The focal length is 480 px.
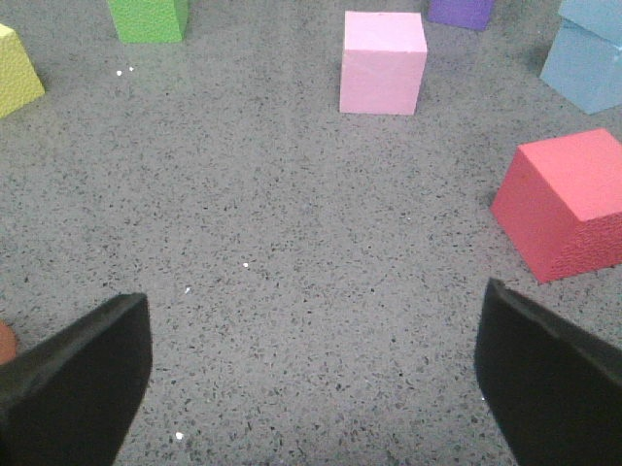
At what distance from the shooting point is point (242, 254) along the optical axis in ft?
0.998

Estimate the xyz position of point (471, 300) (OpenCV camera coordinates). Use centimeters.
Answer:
(9.5, 5.3, 28.3)

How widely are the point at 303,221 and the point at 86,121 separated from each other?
0.208 meters

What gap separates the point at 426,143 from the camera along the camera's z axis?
376mm

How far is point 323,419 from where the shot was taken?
238 mm

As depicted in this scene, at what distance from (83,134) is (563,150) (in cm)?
34.5

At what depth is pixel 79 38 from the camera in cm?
47.9

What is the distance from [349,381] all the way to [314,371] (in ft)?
0.063

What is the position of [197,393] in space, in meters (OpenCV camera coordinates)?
(-0.059, 0.094, 0.247)

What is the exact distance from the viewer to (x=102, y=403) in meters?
0.080

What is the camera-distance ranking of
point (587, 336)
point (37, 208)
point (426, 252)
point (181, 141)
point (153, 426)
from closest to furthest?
1. point (587, 336)
2. point (153, 426)
3. point (426, 252)
4. point (37, 208)
5. point (181, 141)

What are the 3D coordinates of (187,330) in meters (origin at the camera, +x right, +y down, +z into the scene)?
(-0.070, 0.067, 0.270)

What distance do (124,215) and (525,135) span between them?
1.015 feet

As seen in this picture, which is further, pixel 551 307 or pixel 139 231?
pixel 139 231

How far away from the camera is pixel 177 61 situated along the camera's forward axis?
0.453m

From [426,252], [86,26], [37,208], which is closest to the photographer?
[426,252]

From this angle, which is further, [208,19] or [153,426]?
[208,19]

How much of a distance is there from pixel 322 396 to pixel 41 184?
250 mm

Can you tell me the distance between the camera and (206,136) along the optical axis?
0.380m

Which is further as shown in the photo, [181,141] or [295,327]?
[181,141]

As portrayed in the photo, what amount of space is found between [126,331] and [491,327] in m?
0.071

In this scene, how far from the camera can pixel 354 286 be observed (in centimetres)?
28.9

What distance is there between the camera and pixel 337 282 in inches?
11.43
